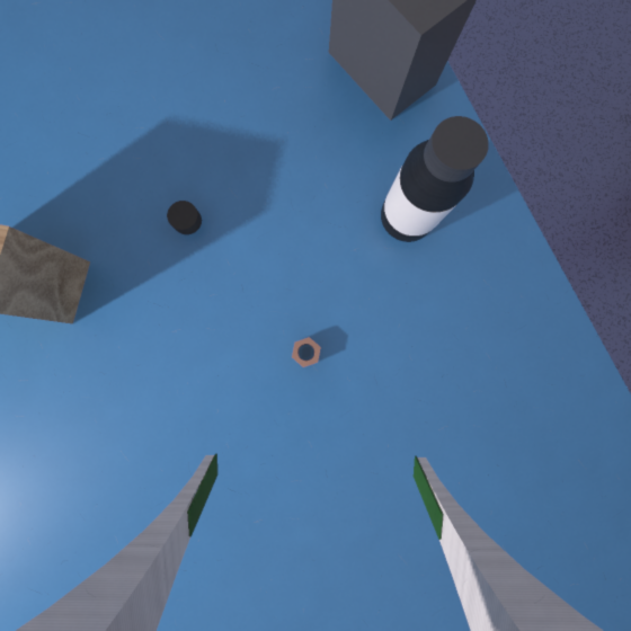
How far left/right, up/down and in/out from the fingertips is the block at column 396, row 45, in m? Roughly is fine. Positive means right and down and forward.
0.05, -0.20, 0.16
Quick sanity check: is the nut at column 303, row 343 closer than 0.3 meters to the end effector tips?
Yes.
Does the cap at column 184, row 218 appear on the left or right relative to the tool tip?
left
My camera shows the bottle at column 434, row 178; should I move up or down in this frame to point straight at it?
up
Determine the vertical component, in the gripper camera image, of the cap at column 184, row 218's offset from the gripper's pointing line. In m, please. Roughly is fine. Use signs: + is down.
-0.09
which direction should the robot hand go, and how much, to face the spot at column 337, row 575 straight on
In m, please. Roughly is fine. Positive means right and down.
0.01, 0.16
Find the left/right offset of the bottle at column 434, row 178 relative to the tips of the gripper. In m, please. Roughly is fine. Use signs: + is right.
0.07
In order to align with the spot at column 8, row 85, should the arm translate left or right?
left
